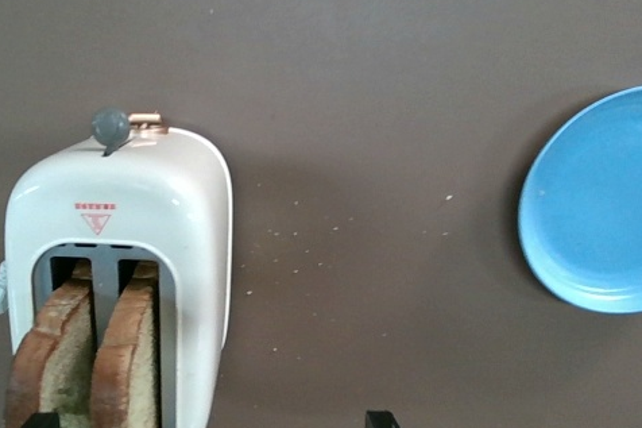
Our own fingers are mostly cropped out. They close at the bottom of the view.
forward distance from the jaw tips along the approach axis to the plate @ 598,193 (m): 0.295
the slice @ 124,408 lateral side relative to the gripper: left
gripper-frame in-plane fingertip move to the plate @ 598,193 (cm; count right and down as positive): [31.6, -6.5]
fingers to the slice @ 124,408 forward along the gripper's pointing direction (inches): 3.7
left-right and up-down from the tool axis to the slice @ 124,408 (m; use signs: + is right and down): [-0.051, 0.037]
